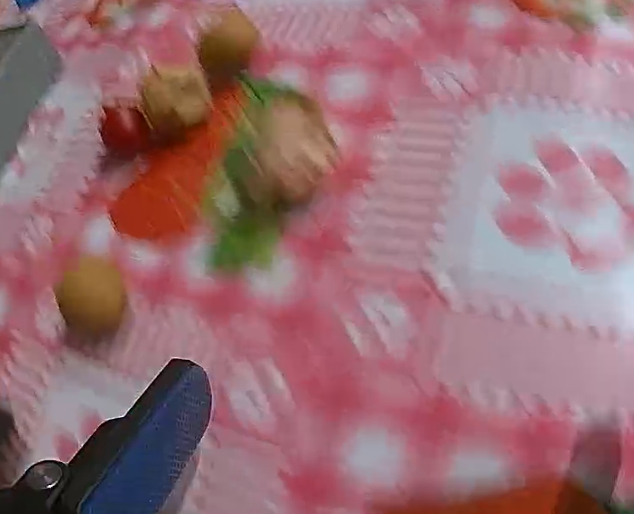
Question: Would you say the surface at [262, 151] is behind the surface at [494, 431], depth-wise, from the camera's view? Return JSON.
Answer: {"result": true}

Question: Is the surface at [537, 209] in excess of 200 mm from the lens? Return JSON.
Answer: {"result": false}

Question: Kindly provide the distance between the surface at [187, 21] and the surface at [296, 155]. Answer in millimeters. No need to be exact. Return JSON.
Answer: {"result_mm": 125}

Question: How do the surface at [296, 155] and the surface at [349, 345] compare, which is closer to the camera? Return JSON.
Answer: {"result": "surface at [349, 345]"}

Question: Estimate the camera's range to the surface at [187, 21]. Answer in millimeters. No need to be exact. Return JSON.
Answer: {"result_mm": 243}

Question: What is the true 3D distance from the surface at [551, 442] to the surface at [537, 209]? Answer in millimeters. No need to be exact. Return JSON.
Answer: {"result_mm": 68}

